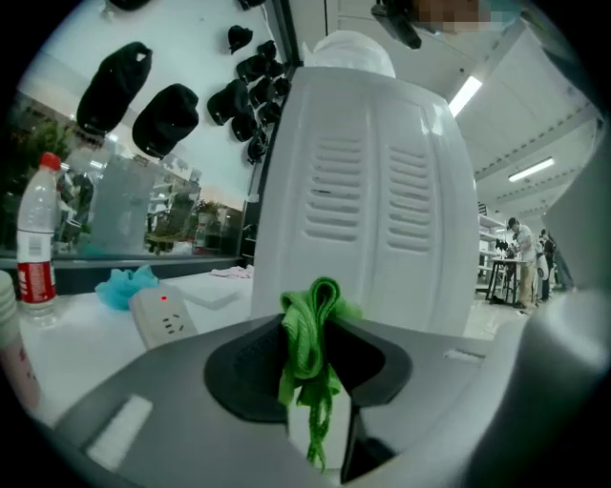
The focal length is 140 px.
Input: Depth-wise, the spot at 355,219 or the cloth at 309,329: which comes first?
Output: the cloth at 309,329
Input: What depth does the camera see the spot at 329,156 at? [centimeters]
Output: 13.7 centimetres
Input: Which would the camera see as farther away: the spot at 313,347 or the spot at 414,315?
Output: the spot at 414,315
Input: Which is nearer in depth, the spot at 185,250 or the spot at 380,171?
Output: the spot at 380,171
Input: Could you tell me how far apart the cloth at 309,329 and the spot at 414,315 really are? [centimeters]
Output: 12.2 centimetres
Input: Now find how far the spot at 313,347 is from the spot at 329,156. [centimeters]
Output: 17.2 centimetres
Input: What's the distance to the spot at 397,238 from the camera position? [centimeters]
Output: 12.8 centimetres
